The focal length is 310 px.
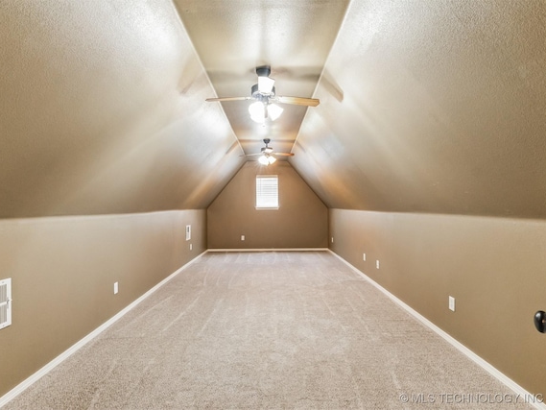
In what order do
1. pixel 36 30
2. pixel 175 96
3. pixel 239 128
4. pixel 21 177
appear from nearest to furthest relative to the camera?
pixel 36 30 → pixel 21 177 → pixel 175 96 → pixel 239 128

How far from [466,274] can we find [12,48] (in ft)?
10.8

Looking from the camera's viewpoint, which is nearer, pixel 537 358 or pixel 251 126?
pixel 537 358

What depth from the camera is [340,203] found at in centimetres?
668

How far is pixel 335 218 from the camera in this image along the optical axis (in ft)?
25.3

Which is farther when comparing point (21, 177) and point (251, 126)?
point (251, 126)

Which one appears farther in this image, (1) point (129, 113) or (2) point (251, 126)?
(2) point (251, 126)

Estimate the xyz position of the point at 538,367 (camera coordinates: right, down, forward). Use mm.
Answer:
(1637, 1000, 1924)

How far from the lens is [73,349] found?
2.61 metres

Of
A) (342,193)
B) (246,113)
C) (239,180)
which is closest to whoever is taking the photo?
(246,113)

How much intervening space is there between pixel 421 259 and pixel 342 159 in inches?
66.3

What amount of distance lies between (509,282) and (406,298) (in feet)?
5.61

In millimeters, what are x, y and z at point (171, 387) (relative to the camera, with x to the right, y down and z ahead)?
(-706, 1263, 2117)

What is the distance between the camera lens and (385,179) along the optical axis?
3.61m

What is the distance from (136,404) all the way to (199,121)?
2679 millimetres

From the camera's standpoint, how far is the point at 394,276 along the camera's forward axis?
4.14 m

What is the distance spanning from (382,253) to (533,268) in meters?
2.69

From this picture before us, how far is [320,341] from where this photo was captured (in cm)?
283

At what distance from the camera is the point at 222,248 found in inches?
333

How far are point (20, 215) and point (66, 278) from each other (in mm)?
729

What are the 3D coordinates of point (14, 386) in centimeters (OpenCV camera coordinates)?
(-174, 122, 203)

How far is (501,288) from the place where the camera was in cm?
224

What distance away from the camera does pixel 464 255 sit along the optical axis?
266 centimetres
